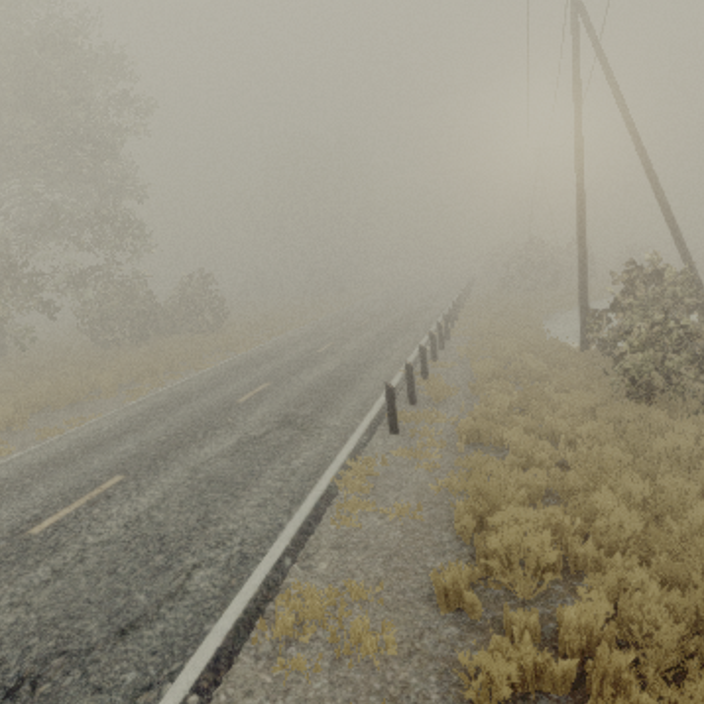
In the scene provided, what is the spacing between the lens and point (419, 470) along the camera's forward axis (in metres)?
11.2

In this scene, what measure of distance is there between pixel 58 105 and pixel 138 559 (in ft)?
72.6

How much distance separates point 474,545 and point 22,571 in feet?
18.0

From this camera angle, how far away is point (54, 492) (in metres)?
10.8

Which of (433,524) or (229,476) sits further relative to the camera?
(229,476)

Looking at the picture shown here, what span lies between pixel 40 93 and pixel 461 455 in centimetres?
2213

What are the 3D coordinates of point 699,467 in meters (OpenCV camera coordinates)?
(5.43, 1.72, 10.46)

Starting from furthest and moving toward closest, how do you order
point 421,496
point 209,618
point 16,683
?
point 421,496 → point 209,618 → point 16,683

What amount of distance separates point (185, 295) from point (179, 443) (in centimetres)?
2157

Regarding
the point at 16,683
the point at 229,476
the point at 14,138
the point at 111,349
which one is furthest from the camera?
the point at 111,349

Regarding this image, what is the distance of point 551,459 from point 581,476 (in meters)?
1.79

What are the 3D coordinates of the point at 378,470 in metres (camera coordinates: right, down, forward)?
(0.43, 1.96, 11.31)

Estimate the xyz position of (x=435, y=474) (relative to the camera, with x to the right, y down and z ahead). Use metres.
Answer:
(1.36, 1.95, 10.93)

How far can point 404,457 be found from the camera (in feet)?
38.9

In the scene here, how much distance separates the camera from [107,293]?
99.0 feet

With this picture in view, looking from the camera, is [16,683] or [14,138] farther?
[14,138]

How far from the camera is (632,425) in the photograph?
10.9 meters

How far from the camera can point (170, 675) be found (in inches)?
241

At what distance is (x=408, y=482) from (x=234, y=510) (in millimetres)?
2844

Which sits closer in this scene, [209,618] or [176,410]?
[209,618]

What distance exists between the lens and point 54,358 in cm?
2897

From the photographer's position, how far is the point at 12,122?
24.4 metres
